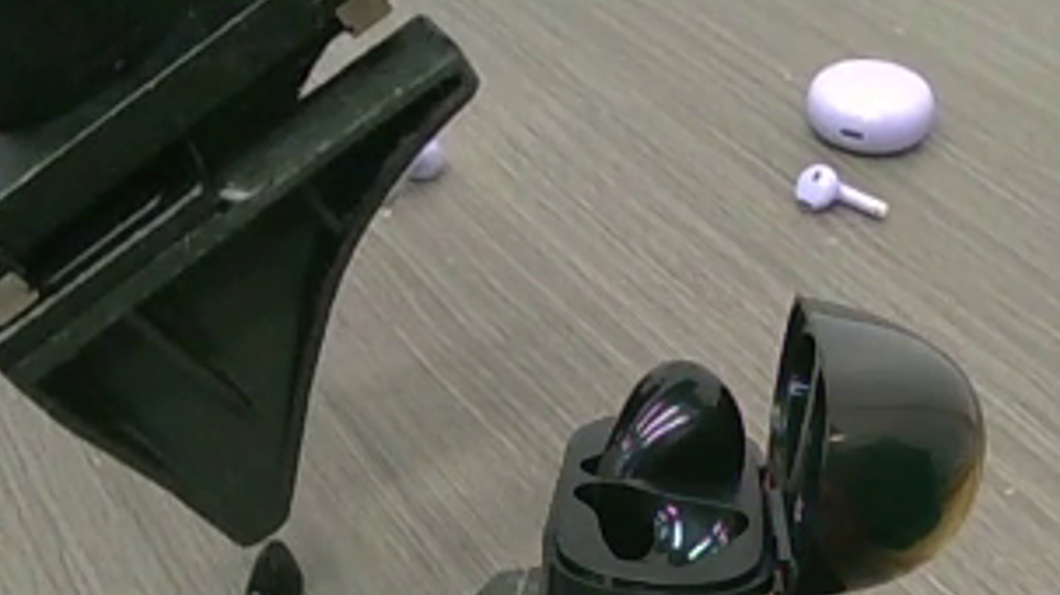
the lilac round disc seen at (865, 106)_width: 4.8 cm.
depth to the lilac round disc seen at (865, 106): 51.4 cm.
